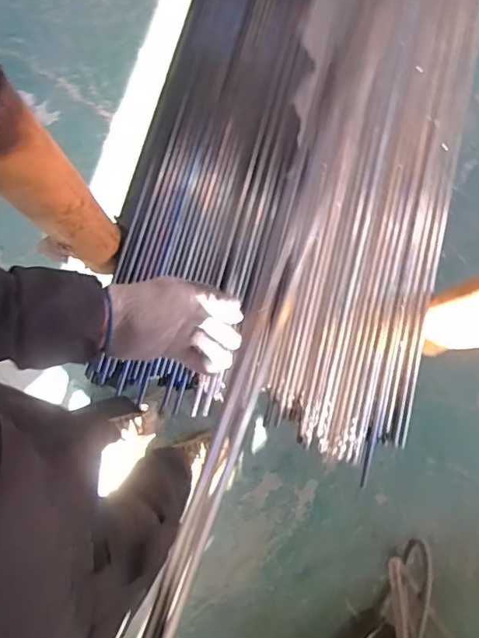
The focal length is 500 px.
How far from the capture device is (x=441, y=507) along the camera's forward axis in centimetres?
134.8

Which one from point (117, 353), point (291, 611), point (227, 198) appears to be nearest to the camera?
point (117, 353)

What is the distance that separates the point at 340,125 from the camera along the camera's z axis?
85.3 centimetres

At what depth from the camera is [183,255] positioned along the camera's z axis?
2.885 ft

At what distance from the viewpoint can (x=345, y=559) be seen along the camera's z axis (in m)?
1.34

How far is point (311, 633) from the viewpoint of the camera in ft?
4.27

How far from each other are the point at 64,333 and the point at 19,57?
1.46 meters

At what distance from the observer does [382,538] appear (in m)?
1.34

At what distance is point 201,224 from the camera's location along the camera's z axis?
878 mm

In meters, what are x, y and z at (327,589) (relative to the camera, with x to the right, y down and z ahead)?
(0.230, 0.700, 1.323)

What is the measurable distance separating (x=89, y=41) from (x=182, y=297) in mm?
1472

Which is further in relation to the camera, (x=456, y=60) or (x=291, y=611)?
(x=291, y=611)

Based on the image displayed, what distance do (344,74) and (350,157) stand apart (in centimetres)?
17.4

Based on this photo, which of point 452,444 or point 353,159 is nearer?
point 353,159

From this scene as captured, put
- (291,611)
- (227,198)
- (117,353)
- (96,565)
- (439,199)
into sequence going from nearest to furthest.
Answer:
(96,565)
(117,353)
(439,199)
(227,198)
(291,611)

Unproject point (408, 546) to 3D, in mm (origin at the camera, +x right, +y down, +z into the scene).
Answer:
(442, 591, 1319)

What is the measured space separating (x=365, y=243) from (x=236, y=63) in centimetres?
42.7

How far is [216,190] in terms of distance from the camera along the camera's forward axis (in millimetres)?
874

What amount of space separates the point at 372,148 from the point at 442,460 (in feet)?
3.06

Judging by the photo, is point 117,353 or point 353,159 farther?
point 353,159

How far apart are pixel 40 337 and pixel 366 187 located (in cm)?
57.3

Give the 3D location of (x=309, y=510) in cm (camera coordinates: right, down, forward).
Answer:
(18.8, 50.8, 135.0)

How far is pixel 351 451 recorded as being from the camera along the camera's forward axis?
729 mm
